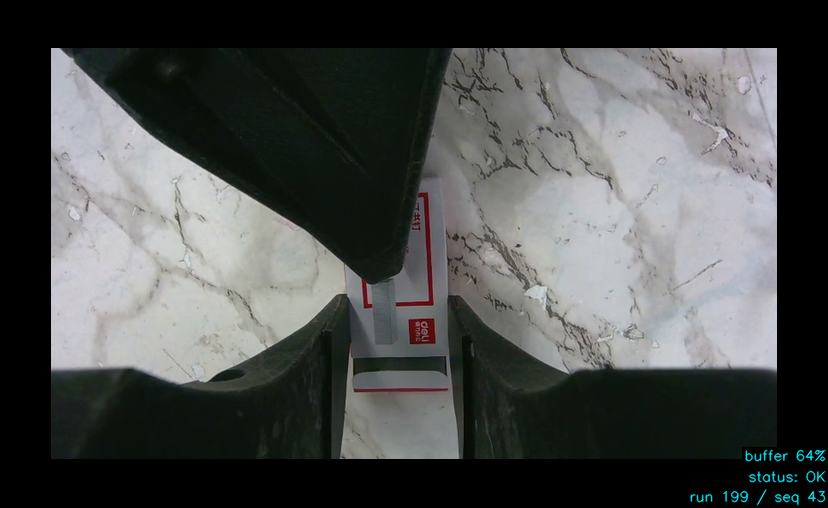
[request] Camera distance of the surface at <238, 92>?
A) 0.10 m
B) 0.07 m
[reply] B)
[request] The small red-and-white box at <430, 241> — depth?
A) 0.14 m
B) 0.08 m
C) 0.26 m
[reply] A)
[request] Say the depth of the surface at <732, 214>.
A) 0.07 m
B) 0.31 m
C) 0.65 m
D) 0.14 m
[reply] D)
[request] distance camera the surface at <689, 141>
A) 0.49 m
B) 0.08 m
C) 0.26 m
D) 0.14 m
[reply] D)
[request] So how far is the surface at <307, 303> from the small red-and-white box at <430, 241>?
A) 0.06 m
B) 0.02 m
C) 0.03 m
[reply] A)
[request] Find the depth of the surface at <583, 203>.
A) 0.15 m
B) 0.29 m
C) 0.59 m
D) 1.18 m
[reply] A)
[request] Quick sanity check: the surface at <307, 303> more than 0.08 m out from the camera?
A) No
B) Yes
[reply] B)
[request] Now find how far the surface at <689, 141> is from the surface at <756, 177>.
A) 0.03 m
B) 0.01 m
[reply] A)
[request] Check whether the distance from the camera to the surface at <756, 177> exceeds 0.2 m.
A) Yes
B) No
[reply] B)
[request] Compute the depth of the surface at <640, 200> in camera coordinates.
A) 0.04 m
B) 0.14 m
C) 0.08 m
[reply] B)
